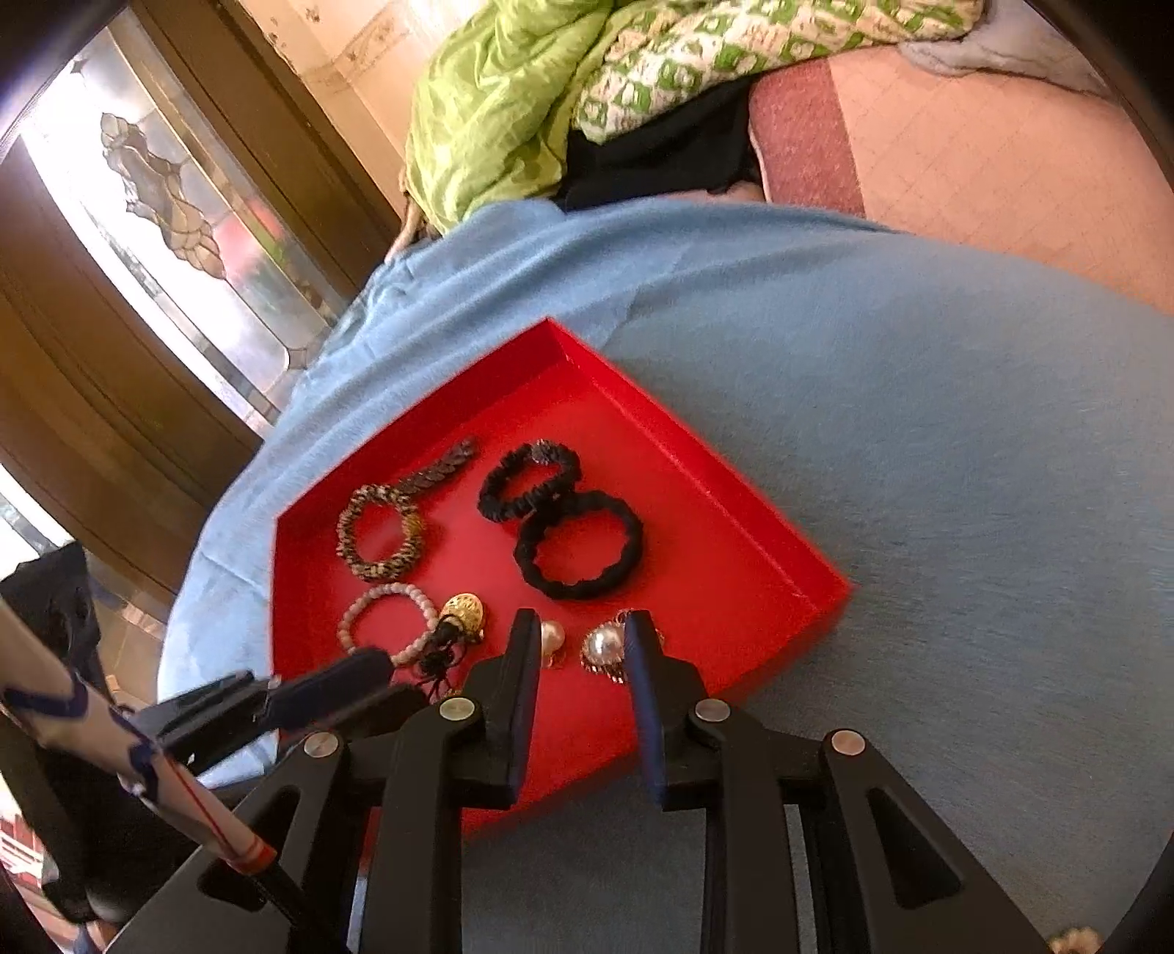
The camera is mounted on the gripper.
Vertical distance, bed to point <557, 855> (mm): 0
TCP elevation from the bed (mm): 45
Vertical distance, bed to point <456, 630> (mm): 16
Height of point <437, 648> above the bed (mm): 17
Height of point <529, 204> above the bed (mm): 55
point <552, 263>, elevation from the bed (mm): 26
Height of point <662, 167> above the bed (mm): 46
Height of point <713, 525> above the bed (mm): 0
